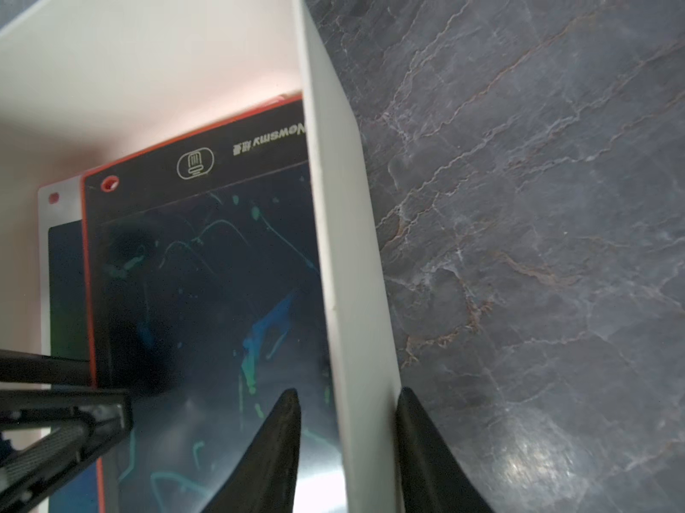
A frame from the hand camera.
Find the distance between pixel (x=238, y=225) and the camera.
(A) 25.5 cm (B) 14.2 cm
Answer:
B
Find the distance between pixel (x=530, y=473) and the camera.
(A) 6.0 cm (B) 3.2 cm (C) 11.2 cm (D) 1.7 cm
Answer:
C
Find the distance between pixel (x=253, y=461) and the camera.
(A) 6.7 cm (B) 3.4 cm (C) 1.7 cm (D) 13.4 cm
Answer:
A
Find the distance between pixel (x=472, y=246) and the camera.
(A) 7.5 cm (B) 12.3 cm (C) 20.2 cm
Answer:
B
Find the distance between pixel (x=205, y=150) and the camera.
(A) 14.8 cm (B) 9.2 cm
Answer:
A
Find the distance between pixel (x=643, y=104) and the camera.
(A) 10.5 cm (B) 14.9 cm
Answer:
A
